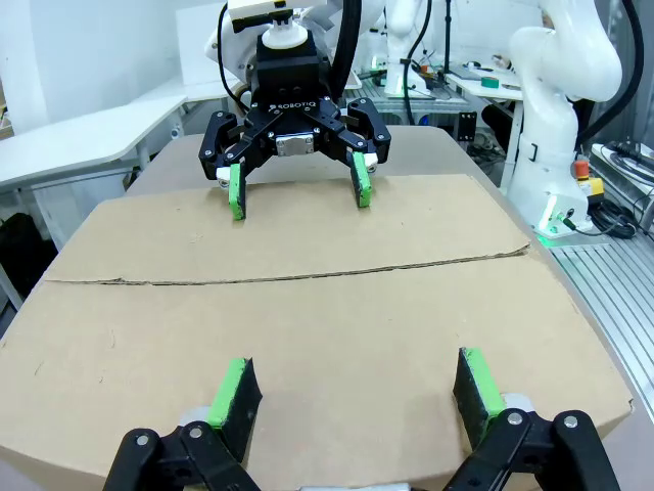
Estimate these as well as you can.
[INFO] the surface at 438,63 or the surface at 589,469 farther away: the surface at 438,63
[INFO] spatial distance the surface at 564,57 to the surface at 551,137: 6 inches
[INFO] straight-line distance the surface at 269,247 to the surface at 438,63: 84 inches
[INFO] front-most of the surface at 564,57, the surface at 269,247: the surface at 269,247
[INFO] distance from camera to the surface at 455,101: 60 inches
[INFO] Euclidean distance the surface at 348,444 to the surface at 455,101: 67 inches
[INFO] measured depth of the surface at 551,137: 22 inches
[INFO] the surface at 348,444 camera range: 5 inches
